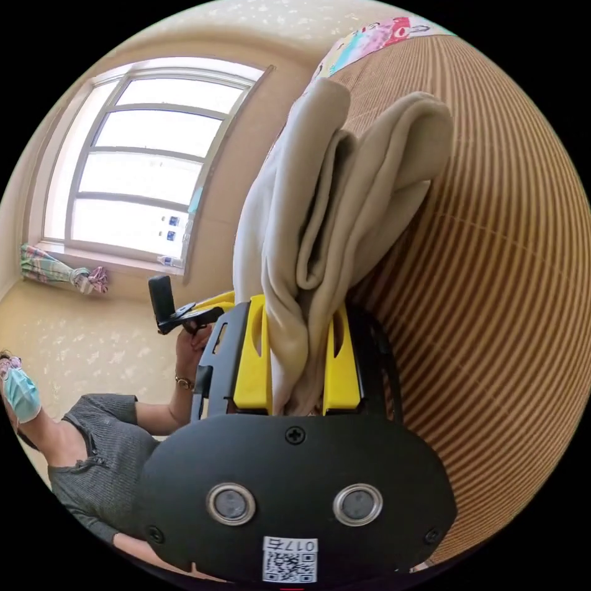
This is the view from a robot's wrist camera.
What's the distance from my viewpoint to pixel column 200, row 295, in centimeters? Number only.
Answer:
154.2
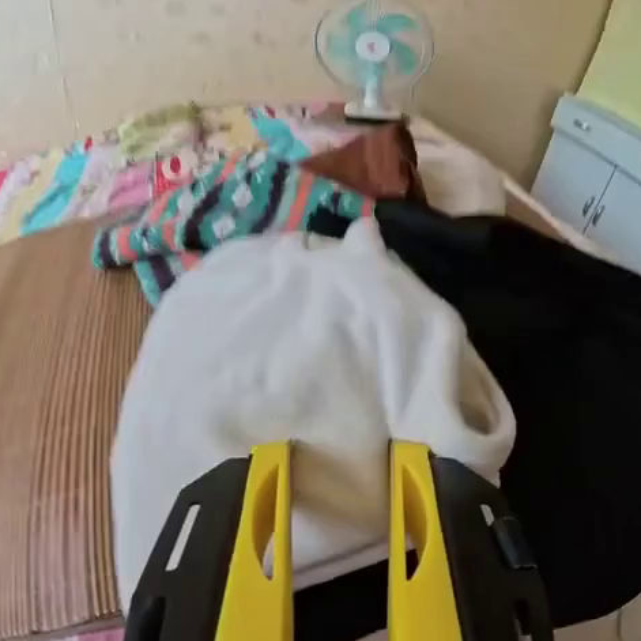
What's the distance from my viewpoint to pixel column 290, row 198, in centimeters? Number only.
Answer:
68.8
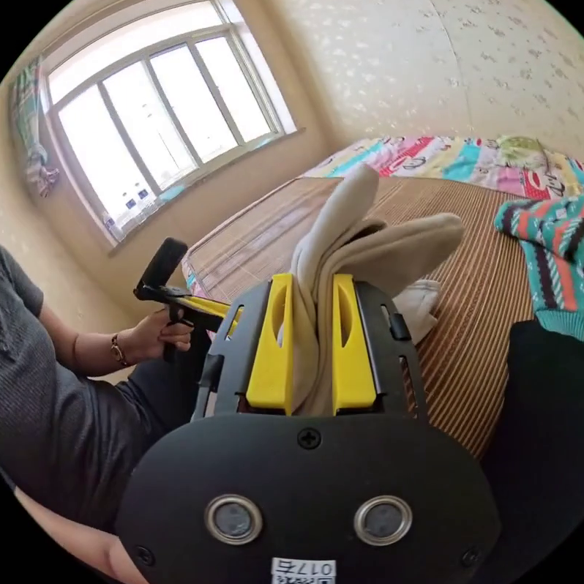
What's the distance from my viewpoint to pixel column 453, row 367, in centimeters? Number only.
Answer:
26.1
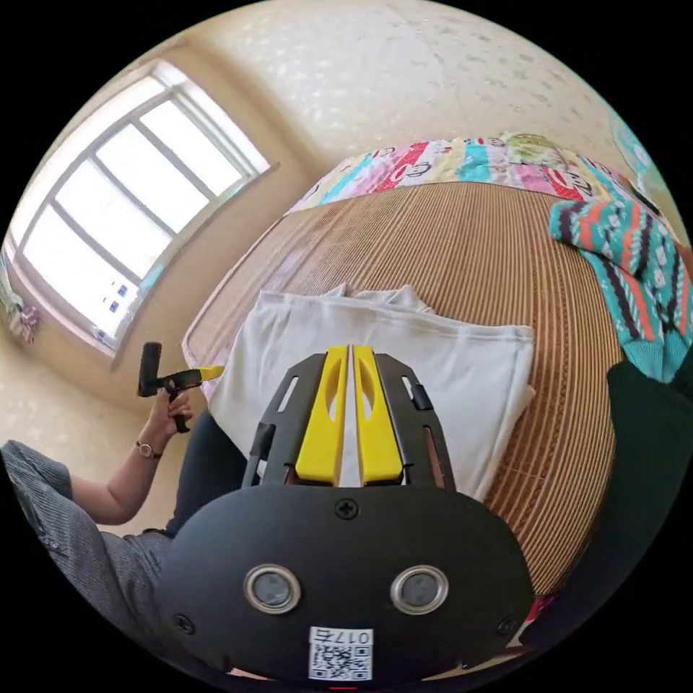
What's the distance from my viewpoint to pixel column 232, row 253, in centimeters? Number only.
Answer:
134.3
